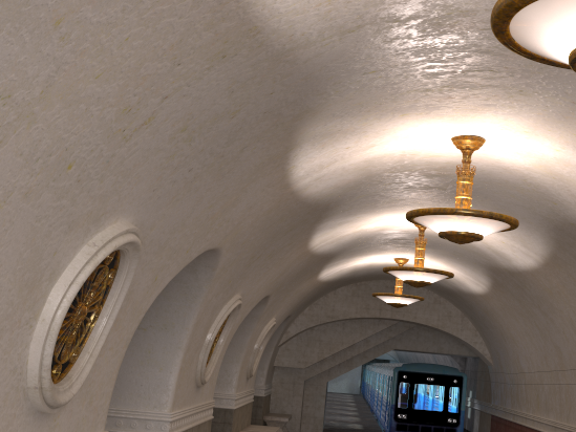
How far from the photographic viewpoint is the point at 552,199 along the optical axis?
964 centimetres

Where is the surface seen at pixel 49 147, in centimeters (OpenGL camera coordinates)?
(-101, 29, -411)

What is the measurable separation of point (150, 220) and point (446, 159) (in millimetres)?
3946

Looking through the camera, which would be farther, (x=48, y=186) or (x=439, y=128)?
(x=439, y=128)

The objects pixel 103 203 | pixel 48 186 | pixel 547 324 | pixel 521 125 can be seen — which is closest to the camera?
pixel 48 186

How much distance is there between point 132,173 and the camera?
17.2ft

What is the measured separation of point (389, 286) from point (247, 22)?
18.3 m

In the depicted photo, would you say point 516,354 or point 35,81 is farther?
point 516,354

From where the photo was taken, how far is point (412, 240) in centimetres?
1519

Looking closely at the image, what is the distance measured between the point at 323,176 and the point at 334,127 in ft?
5.48

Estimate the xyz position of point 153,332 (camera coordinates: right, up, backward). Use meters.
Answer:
(-1.41, -1.24, -9.92)

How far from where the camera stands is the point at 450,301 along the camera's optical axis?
22094mm

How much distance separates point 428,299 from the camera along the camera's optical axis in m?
22.4

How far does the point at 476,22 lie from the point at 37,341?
10.2ft

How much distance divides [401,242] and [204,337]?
5538 mm

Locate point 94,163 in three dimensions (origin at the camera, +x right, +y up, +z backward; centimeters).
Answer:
(-94, 26, -467)

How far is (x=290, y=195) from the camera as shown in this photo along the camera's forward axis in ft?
29.4

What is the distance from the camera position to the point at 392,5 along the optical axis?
508cm

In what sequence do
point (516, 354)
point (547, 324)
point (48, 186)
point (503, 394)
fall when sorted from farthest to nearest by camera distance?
point (503, 394) → point (516, 354) → point (547, 324) → point (48, 186)

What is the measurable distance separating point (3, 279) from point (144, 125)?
1036mm

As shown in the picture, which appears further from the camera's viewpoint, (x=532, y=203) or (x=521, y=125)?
(x=532, y=203)

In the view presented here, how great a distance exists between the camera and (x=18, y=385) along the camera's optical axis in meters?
5.12

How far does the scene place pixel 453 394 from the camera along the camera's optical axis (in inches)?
1039
